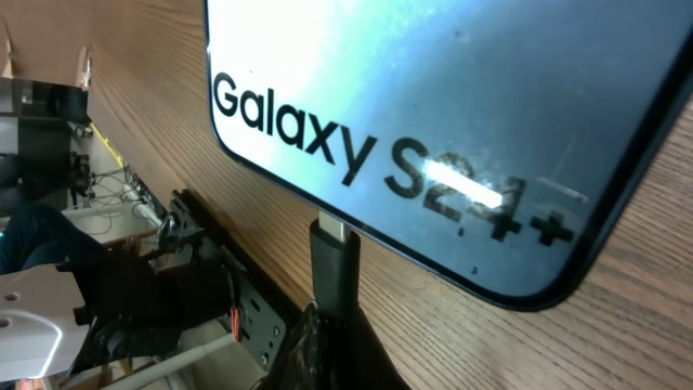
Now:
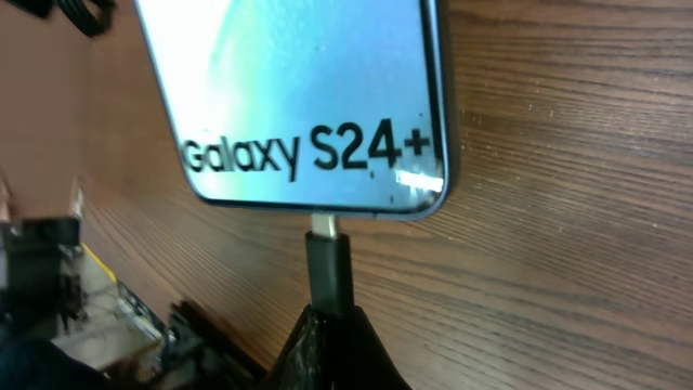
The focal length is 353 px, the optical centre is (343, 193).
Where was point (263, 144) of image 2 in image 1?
moved
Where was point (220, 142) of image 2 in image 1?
moved
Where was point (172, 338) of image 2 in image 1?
[172, 223]
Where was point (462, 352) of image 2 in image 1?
hidden
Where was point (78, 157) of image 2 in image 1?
[87, 22]
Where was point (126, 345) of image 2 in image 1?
[129, 226]
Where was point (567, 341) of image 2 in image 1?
[586, 293]
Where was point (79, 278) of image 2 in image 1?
[88, 159]
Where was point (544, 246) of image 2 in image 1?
hidden
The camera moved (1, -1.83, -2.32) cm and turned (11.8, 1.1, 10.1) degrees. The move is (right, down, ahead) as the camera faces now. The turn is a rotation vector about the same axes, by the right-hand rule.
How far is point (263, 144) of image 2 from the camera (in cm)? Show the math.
In image 1: it moved, so can't triangulate
Estimated depth ≈ 7.8 cm
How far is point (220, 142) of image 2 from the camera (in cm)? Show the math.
In image 1: it moved, so can't triangulate
Estimated depth ≈ 8.5 cm
